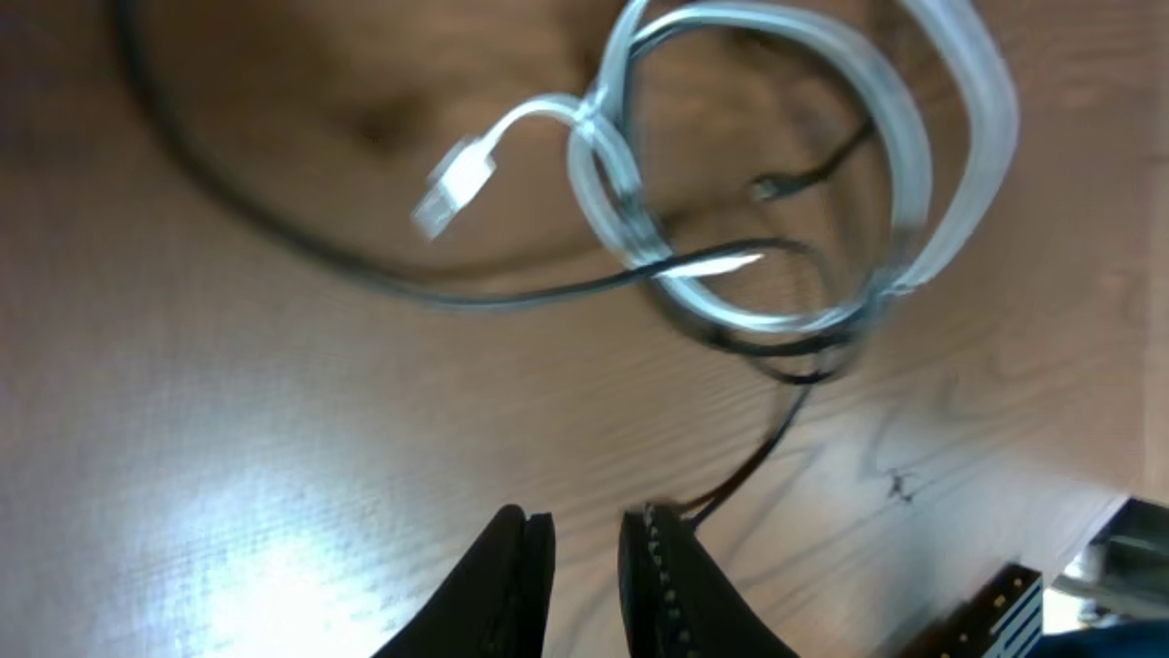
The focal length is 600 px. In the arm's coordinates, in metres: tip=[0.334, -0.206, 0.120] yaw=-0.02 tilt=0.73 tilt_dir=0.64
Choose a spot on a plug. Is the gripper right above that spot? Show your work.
Plug: pixel (464, 170)
Where the gripper would land: (367, 416)
Gap right in the picture ≈ 0.033 m
Gap up in the picture ≈ 0.086 m
Picture right, in the arm's axes = (cos(yaw), sin(yaw)) = (cos(-0.02), sin(-0.02)) = (1.000, -0.020)
Picture up, in the arm's axes = (-sin(yaw), cos(yaw)) = (0.020, 1.000)
Move = gap right × picture right + gap up × picture up = 0.033 × (1.000, -0.020) + 0.086 × (0.020, 1.000) = (0.035, 0.085) m
Goal = tip + move = (0.334, -0.206) + (0.035, 0.085) = (0.369, -0.121) m
Length of the move = √(0.035² + 0.085²) = 0.092 m
Lined up (within 0.02 m)? 0.092 ≥ 0.02, so no
